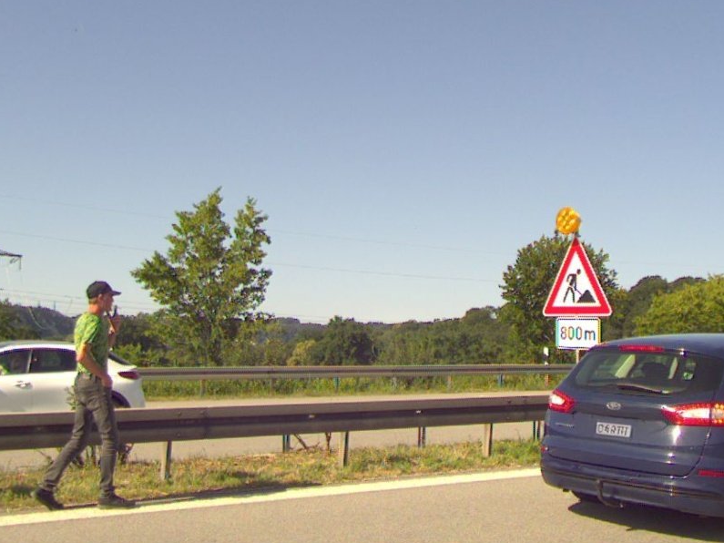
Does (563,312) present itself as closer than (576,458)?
No

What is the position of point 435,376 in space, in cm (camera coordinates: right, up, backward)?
(245, -341, -3030)

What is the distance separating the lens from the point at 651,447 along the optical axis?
6.47 metres

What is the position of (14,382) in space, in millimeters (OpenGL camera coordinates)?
(-5201, -1580, -13074)

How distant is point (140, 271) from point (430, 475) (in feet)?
70.8

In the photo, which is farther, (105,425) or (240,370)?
(240,370)

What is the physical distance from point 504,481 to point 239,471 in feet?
8.20

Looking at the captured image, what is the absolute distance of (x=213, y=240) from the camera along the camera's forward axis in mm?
31655

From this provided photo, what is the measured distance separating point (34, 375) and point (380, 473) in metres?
6.84

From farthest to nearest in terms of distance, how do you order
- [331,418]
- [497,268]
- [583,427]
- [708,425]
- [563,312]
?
1. [497,268]
2. [563,312]
3. [331,418]
4. [583,427]
5. [708,425]

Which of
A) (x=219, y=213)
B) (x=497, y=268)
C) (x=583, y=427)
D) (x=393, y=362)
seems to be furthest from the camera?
(x=497, y=268)

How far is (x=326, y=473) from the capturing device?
8486mm

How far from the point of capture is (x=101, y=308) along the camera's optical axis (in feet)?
23.7

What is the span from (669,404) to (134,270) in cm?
2438

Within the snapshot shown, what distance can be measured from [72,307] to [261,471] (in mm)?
2405

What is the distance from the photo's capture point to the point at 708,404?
6.48m

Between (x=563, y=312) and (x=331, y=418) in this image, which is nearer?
(x=331, y=418)

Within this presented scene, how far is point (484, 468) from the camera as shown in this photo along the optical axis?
9146 mm

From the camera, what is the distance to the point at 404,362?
2598 centimetres

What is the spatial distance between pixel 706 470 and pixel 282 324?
80.9 feet

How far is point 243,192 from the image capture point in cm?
3023

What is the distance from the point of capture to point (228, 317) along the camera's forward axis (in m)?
30.4

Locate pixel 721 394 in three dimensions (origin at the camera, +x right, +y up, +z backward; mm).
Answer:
(2550, -840, -6486)
